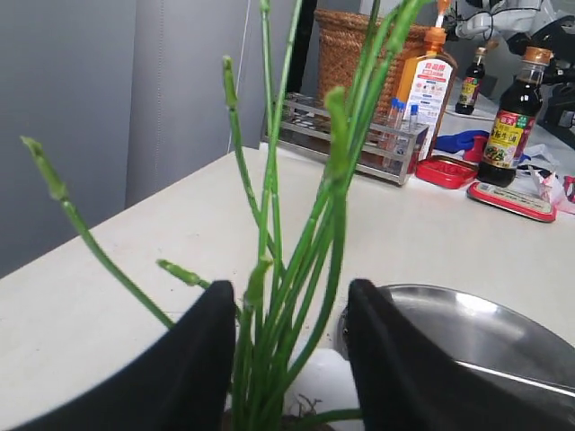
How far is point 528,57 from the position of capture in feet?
2.50

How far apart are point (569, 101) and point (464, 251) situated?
138.2cm

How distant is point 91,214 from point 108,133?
6.69 inches

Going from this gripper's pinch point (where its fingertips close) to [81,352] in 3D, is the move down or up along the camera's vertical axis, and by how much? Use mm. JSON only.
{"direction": "down", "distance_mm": 71}

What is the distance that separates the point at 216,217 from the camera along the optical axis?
20.72 inches

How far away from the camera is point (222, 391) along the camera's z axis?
102 millimetres

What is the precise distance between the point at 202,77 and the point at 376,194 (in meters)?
0.77

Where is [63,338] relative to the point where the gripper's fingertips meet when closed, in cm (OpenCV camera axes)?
(-15.2, 6.4, 18.3)

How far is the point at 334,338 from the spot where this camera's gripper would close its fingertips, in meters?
0.24

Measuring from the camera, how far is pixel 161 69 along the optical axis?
3.570 feet

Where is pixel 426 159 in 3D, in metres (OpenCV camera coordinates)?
(0.266, -0.070, 0.841)

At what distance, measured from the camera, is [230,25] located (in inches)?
53.40

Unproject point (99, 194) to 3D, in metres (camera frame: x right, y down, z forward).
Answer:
(-0.388, -0.005, 0.929)

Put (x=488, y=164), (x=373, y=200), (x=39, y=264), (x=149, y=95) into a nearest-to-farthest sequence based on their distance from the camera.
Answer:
(x=39, y=264), (x=373, y=200), (x=488, y=164), (x=149, y=95)

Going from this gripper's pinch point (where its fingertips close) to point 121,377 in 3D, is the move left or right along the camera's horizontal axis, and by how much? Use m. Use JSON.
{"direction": "left", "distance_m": 0.028}

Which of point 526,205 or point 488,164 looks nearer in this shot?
point 526,205

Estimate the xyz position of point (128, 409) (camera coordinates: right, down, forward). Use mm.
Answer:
(-22, 30, 62)

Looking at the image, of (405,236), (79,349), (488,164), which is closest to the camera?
(79,349)

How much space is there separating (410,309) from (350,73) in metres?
0.59

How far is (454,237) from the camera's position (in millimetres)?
583

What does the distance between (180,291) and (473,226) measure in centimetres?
43.6

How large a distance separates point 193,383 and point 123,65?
3.021 feet

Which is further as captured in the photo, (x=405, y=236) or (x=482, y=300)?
(x=405, y=236)

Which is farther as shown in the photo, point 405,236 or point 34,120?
point 34,120

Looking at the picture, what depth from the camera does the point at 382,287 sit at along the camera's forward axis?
1.305ft

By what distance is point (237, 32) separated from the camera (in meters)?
1.41

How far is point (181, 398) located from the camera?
6.7 cm
